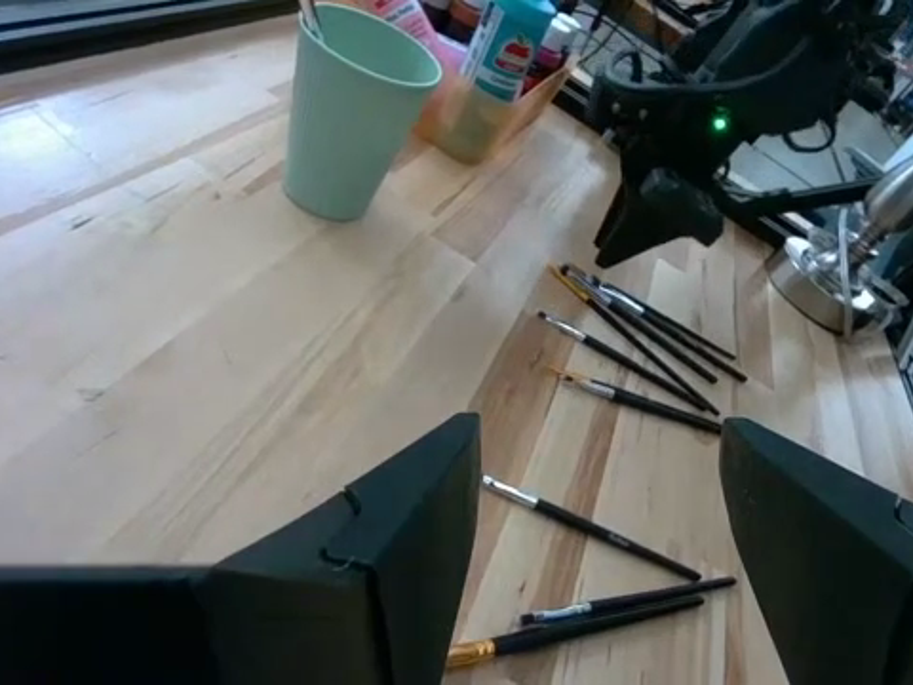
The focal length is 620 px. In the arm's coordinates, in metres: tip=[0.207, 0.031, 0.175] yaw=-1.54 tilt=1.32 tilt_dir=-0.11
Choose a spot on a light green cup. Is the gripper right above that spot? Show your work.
Light green cup: at (368, 73)
Going straight down, the gripper lands: below the image
Error right in the image ≈ -0.095 m
Error up in the image ≈ 0.264 m
Image right, in the arm's axes = (cos(yaw), sin(yaw)) = (cos(-1.54), sin(-1.54)) = (0.031, -1.000)
Image up, in the arm's axes = (-sin(yaw), cos(yaw)) = (1.000, 0.031)
Move = error right × image right + error up × image up = -0.095 × (0.031, -1.000) + 0.264 × (1.000, 0.031) = (0.261, 0.103) m
New position = tip + move = (0.207, 0.031) + (0.261, 0.103) = (0.468, 0.134) m
Length of the move = √(0.261² + 0.103²) = 0.281 m
Lined up (within 0.02 m)? 0.281 ≥ 0.02, so no
